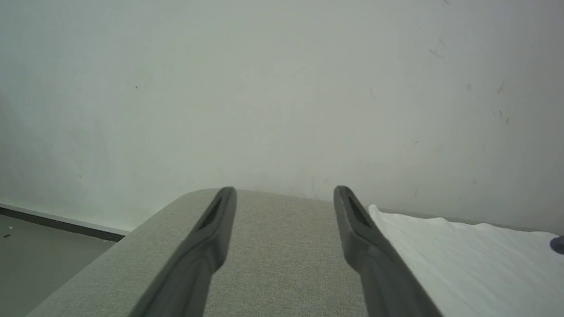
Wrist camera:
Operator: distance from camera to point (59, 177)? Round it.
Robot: About 0.92 metres from the camera.
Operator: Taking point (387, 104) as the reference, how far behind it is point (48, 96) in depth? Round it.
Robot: Around 0.23 metres deeper.
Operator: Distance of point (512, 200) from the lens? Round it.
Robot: Depth: 0.56 metres.
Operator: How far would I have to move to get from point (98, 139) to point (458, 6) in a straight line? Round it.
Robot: 1.02 metres
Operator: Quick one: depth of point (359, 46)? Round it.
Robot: 0.54 metres or so.
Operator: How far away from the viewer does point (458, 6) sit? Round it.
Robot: Roughly 0.47 metres from the viewpoint.
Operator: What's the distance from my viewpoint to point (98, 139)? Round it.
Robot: 0.81 metres from the camera.
